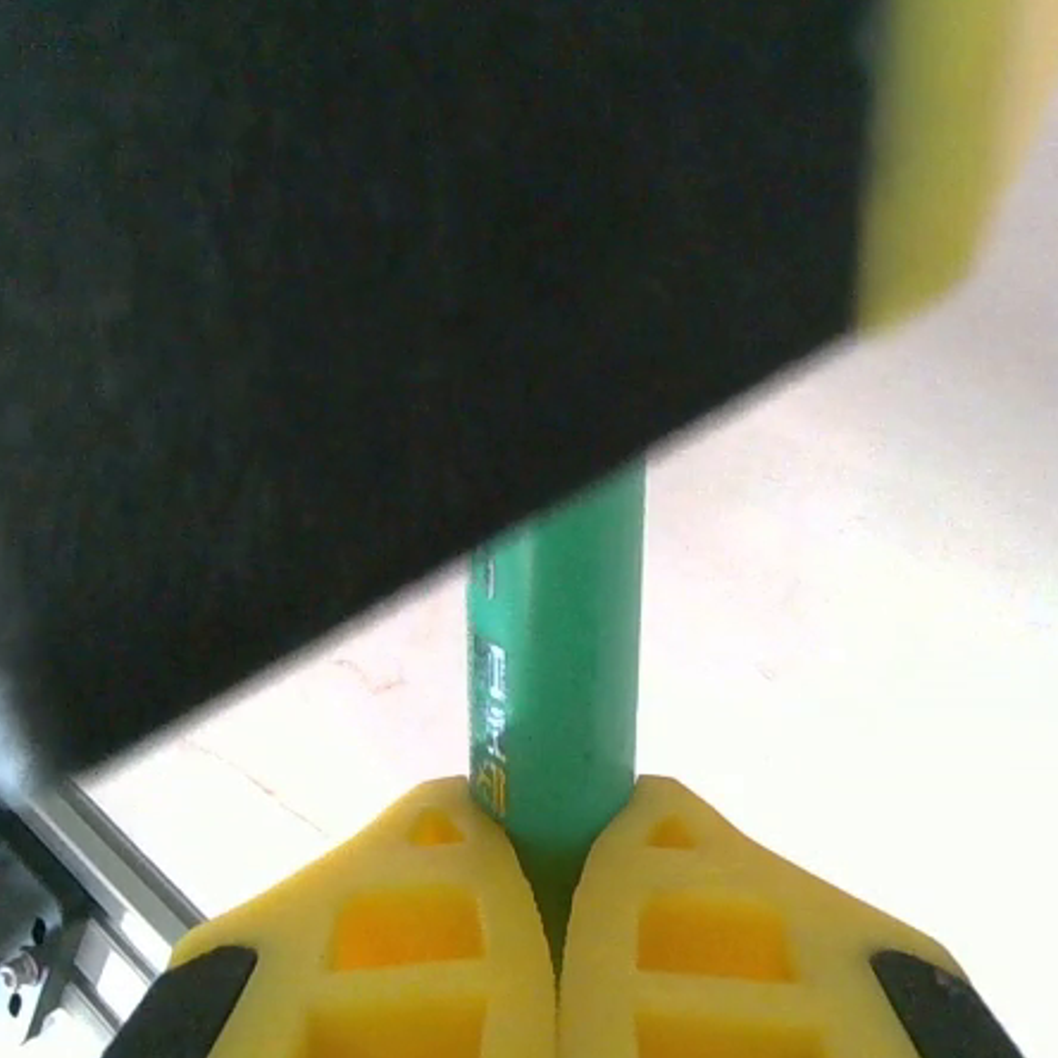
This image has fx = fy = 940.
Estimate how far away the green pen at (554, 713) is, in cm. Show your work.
Physical size ≈ 1.5 cm
Edge pixels: (471, 710), (635, 716)
Size in pixels = √((635 - 471)² + (716 - 710)²) = 164 px
Distance = focal length × physical size / size in pixels = 940 × 1.5 / 164 = 8.6 cm
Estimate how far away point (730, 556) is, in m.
0.197
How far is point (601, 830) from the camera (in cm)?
8.3
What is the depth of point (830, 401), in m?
0.185
